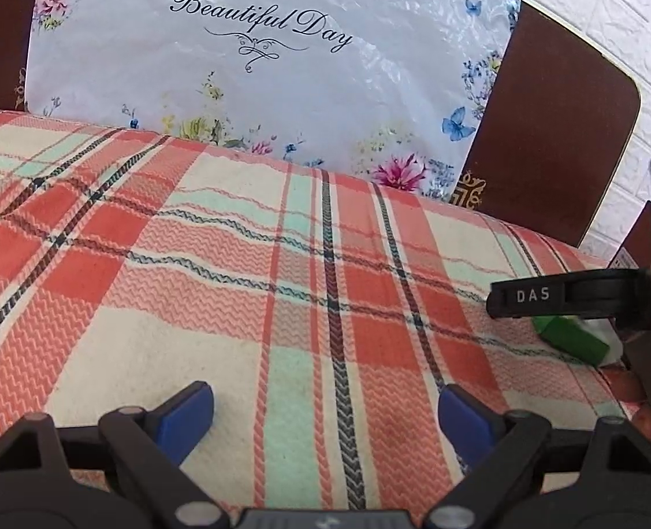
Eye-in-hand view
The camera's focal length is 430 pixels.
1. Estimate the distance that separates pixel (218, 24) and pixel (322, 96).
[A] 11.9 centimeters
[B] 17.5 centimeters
[A] 11.9 centimeters
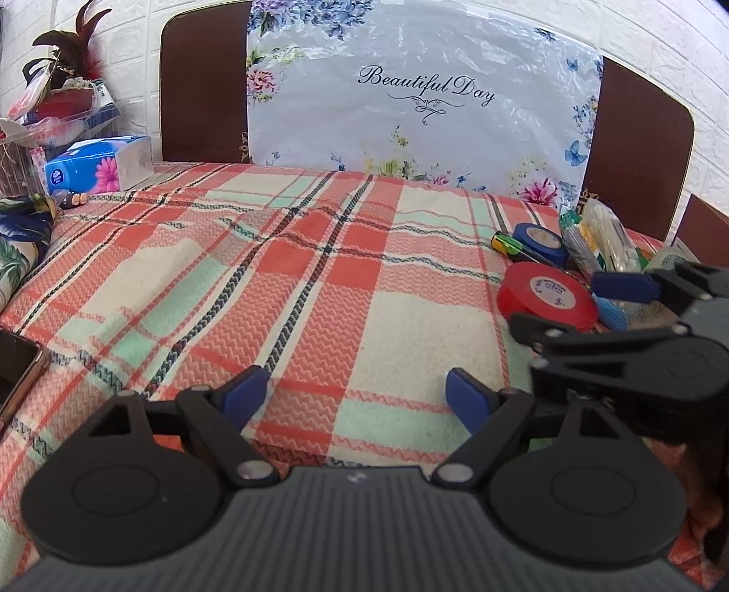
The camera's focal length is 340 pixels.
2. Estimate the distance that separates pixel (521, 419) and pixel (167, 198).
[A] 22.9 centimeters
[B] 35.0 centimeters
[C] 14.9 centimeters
[B] 35.0 centimeters
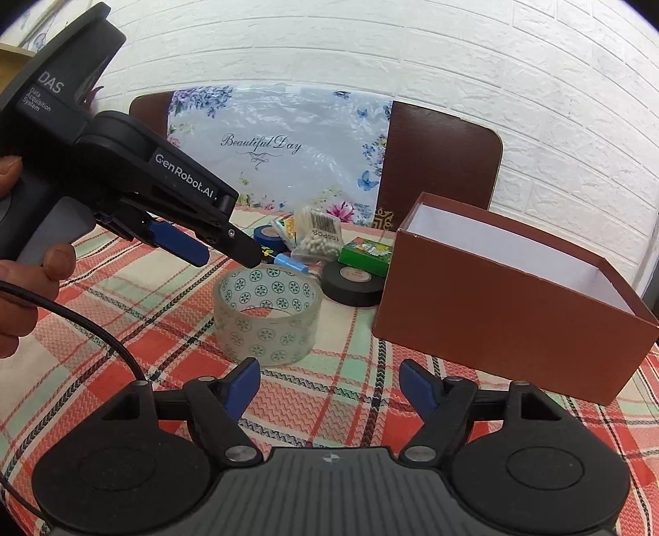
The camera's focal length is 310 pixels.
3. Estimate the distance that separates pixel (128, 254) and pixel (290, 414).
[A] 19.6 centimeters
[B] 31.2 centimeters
[B] 31.2 centimeters
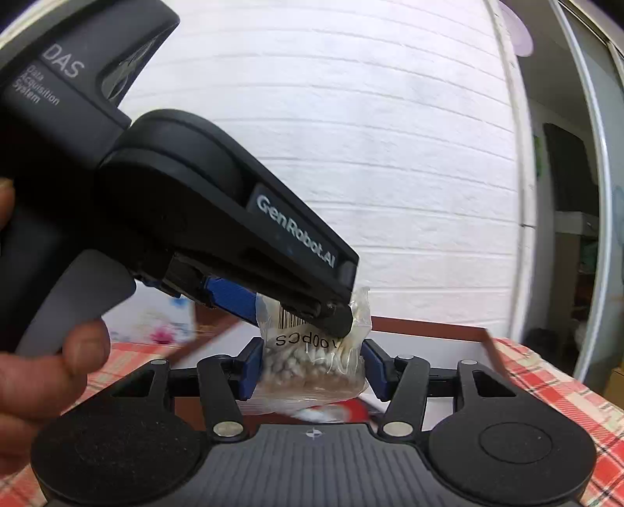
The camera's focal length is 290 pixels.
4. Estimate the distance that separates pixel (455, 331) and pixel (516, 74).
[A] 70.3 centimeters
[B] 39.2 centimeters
[A] 70.3 centimeters
